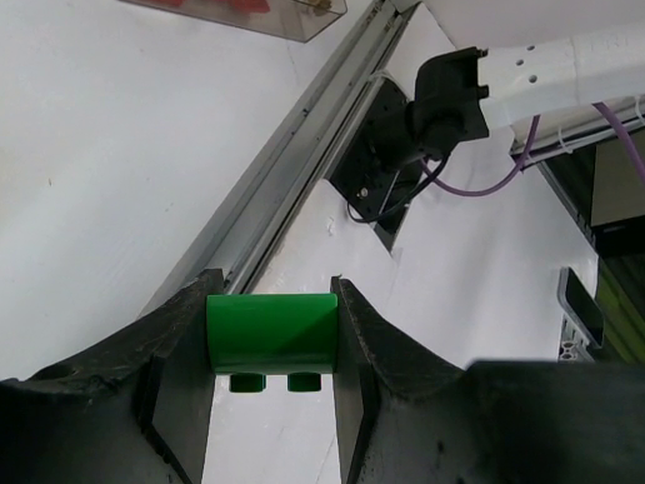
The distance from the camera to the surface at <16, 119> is 12.9in.
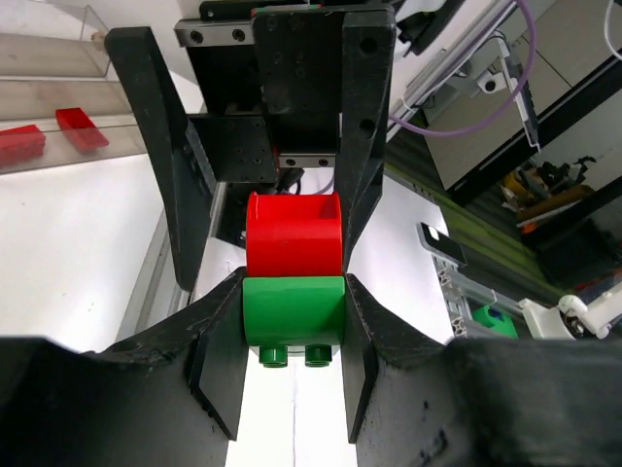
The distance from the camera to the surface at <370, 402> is 2.6in.
